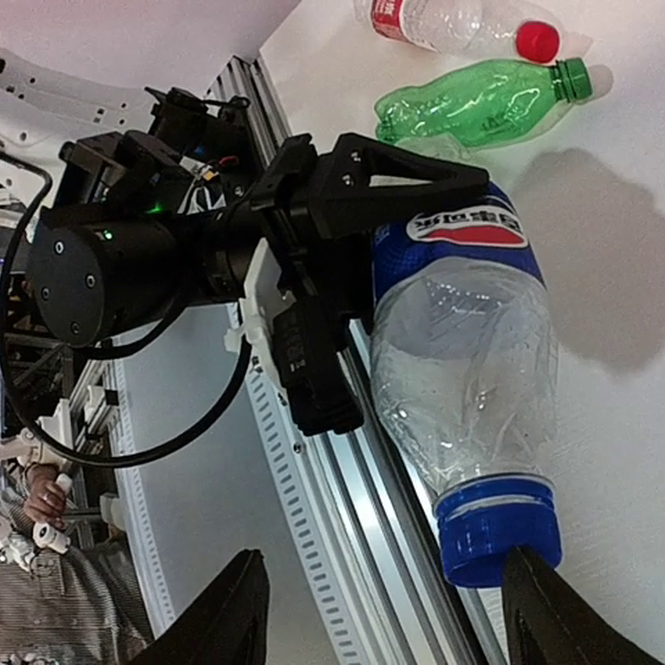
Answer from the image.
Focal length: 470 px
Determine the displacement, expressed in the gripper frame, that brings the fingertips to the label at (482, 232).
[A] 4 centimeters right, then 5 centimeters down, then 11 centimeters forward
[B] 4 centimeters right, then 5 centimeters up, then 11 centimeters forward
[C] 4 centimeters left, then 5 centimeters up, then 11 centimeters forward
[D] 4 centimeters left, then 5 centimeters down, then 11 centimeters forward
[B]
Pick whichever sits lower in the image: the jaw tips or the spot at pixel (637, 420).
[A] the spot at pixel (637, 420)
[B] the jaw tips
[B]
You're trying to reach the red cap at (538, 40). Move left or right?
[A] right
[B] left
[A]
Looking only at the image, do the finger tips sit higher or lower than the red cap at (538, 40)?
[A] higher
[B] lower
[B]
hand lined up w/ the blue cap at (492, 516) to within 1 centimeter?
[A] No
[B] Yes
[A]
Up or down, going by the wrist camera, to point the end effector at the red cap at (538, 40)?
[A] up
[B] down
[A]
